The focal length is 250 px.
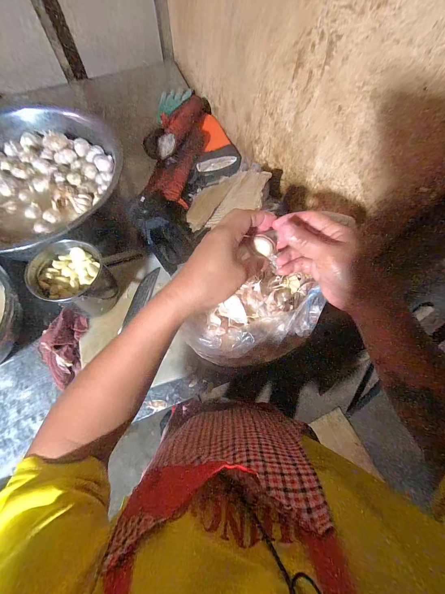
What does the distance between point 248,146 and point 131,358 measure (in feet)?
2.066

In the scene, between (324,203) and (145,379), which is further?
(324,203)

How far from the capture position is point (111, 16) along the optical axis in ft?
3.039

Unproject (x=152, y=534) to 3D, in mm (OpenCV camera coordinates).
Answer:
(-55, 188, 195)

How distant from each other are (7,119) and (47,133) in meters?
0.097

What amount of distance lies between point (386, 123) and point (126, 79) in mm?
1242

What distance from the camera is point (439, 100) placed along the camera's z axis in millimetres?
245

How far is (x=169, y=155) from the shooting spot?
70.9cm

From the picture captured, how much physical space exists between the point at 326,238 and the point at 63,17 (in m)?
1.271

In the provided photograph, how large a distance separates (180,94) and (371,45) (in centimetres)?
79.3

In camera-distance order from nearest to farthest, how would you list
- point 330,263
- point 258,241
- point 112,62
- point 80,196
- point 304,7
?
point 330,263 < point 258,241 < point 304,7 < point 80,196 < point 112,62

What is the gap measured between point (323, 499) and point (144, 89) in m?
1.520

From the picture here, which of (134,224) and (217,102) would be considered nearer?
(134,224)

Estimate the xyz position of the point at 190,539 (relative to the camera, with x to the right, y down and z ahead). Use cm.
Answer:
(-2.5, 18.5, 18.7)

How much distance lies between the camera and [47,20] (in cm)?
80.3

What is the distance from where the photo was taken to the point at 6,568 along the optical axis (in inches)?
6.52

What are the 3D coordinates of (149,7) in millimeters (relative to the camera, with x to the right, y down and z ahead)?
(-284, -1126, 958)

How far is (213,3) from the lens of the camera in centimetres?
57.4

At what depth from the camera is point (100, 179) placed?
615mm

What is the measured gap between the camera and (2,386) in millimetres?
531

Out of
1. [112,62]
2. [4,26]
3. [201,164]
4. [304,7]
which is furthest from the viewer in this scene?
[112,62]

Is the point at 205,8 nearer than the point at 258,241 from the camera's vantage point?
No

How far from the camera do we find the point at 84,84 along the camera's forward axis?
998mm
